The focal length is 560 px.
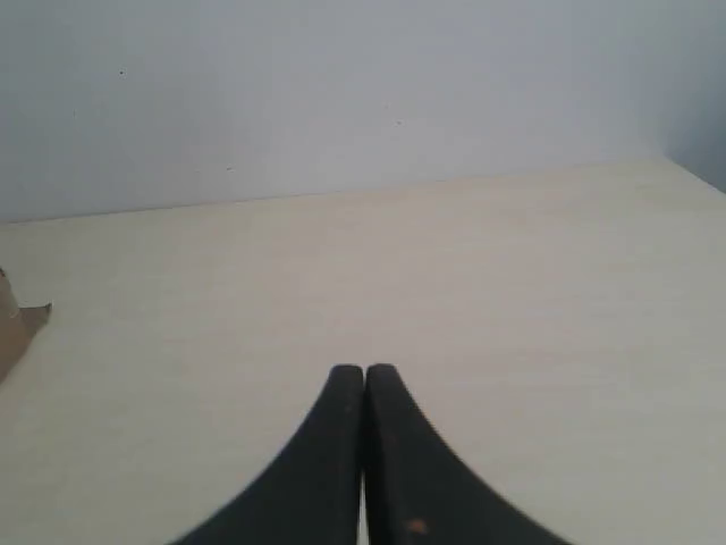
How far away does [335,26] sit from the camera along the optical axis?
0.618m

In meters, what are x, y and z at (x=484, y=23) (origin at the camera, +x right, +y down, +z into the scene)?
(0.138, -0.253, 0.628)

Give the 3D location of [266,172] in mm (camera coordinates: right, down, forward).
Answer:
(-119, -98, 697)

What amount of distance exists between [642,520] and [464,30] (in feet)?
1.677

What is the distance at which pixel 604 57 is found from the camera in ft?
2.161

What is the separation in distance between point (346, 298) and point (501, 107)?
0.334 metres

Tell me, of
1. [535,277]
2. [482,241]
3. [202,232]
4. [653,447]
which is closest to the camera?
[653,447]

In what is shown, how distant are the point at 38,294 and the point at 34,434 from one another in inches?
7.79

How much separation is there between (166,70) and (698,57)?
61.8cm

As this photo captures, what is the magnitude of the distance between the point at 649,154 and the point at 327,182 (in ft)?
1.372

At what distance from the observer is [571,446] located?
34.7cm

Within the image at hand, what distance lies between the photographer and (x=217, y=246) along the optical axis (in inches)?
23.76

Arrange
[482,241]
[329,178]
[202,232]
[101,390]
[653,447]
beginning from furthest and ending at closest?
[329,178], [202,232], [482,241], [101,390], [653,447]

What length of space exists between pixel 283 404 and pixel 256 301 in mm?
136

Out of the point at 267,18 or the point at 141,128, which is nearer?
the point at 267,18

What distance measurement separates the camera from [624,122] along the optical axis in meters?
0.703

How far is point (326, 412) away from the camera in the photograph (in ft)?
0.307

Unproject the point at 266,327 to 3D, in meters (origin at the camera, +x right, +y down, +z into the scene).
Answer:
(-0.081, 0.065, 0.473)

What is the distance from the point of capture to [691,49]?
0.663 metres

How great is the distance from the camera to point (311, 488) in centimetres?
7.2

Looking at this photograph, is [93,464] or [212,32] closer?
[93,464]

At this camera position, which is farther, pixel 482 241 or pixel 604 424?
pixel 482 241

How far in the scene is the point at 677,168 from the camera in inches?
27.72
